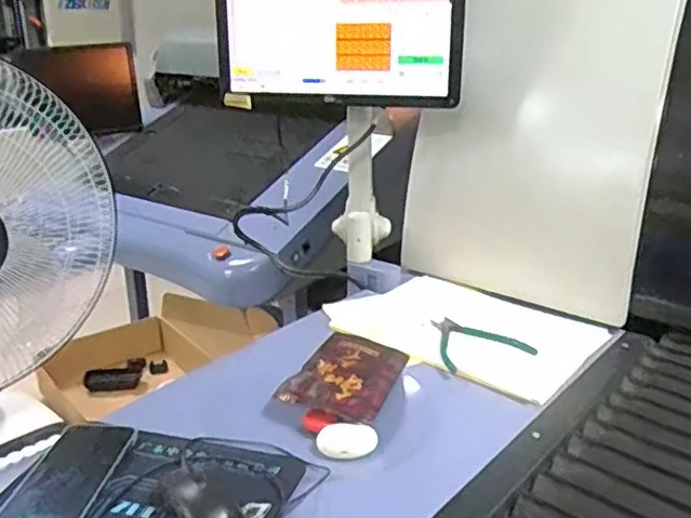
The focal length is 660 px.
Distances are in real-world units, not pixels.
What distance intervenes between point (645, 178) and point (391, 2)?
42.4 centimetres

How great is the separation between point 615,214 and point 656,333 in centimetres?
17.6

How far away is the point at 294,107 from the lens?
84.21 inches

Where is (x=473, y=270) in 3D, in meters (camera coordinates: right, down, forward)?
(0.203, 0.019, 1.053)

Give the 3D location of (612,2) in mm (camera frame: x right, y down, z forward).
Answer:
(361, -346, 904)

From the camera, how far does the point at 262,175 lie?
2045mm

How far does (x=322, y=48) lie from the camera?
98.1 centimetres

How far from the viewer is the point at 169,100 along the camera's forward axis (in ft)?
8.34

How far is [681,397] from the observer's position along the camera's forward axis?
0.79 m

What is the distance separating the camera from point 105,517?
568 mm

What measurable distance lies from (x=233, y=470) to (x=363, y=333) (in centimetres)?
33.5

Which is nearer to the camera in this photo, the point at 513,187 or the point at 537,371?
the point at 537,371

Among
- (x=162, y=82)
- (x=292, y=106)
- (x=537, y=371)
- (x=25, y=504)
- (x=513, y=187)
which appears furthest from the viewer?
(x=162, y=82)

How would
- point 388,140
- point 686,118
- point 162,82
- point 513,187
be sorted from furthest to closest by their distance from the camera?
point 162,82
point 388,140
point 513,187
point 686,118

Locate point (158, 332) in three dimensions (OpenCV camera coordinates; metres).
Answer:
(-0.401, 0.158, 1.411)

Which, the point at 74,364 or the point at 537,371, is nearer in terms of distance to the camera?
the point at 537,371

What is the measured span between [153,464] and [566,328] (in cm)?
58.5

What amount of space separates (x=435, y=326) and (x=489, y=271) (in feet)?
0.57

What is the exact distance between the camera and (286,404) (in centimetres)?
78.0

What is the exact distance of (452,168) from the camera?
3.448ft

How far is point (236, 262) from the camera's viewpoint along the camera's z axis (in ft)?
5.42

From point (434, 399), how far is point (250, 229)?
2.885 feet

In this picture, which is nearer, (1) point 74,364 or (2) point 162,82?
(1) point 74,364
